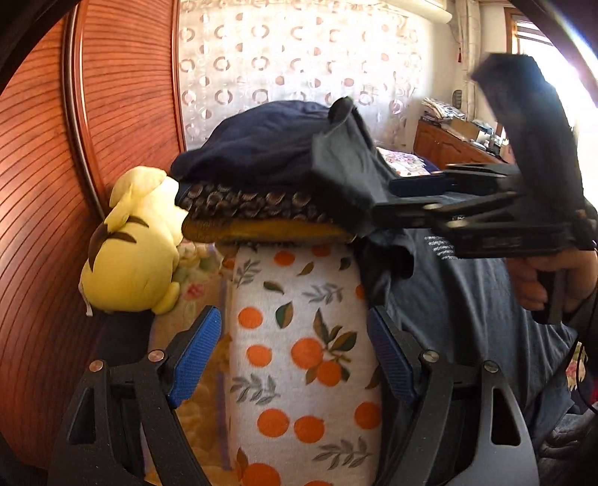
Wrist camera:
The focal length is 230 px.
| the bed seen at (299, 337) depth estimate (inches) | 6.5 |
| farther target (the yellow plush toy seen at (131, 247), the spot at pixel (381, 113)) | spot at pixel (381, 113) |
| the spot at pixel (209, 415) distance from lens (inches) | 10.6 |
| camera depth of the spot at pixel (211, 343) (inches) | 3.9 |
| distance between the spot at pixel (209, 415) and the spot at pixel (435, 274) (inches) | 14.4 |
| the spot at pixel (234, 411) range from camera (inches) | 4.7 |
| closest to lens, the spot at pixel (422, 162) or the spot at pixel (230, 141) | spot at pixel (230, 141) |
